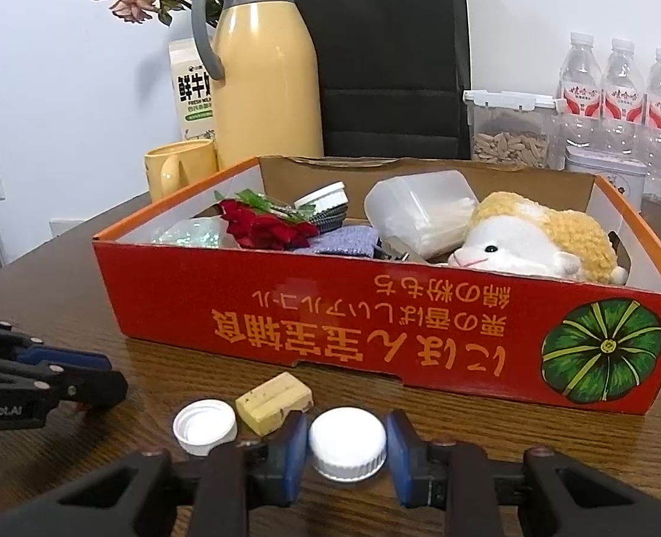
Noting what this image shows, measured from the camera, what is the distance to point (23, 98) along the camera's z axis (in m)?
1.073

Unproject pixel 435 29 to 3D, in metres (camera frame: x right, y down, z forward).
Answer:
(0.128, -0.308, 0.505)

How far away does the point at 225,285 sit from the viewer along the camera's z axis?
0.743 feet

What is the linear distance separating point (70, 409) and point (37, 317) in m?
0.152

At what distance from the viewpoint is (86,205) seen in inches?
44.24

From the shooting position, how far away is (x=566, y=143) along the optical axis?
1.753 feet

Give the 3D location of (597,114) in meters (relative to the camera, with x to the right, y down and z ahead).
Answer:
(0.357, -0.219, 0.509)

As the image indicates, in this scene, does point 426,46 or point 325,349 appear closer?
point 325,349

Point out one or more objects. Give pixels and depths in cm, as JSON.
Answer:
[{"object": "white cap", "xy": [348, 445], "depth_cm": 13.0}]

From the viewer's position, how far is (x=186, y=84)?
61.6 cm

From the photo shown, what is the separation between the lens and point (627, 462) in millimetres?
156

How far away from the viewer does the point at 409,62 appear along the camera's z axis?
0.542 meters

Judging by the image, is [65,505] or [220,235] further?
[220,235]

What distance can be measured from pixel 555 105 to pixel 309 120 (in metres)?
0.300

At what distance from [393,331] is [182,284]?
0.116m

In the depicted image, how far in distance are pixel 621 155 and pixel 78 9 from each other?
119.3cm

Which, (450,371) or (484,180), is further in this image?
(484,180)

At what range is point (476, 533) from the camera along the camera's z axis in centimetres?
5.8
